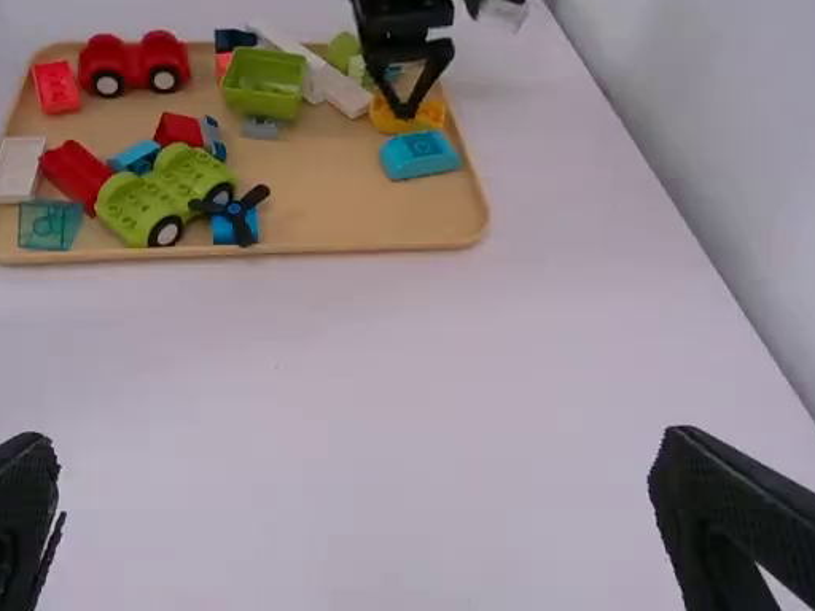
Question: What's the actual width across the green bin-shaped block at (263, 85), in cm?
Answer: 6.6 cm

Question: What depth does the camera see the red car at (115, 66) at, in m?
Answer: 0.538 m

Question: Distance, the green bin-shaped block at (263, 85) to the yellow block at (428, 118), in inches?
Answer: 5.8 in

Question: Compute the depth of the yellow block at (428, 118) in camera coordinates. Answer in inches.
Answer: 21.4 in

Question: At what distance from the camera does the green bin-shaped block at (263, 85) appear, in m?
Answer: 0.544 m

